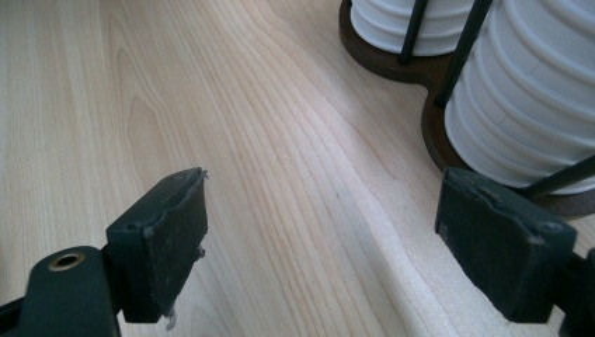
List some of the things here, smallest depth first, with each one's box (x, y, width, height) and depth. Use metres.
- white plastic cup stack: [445, 0, 150, 188]; 0.114 m
- white plastic cup stack: [351, 0, 122, 56]; 0.180 m
- brown wooden cup holder: [340, 0, 255, 218]; 0.187 m

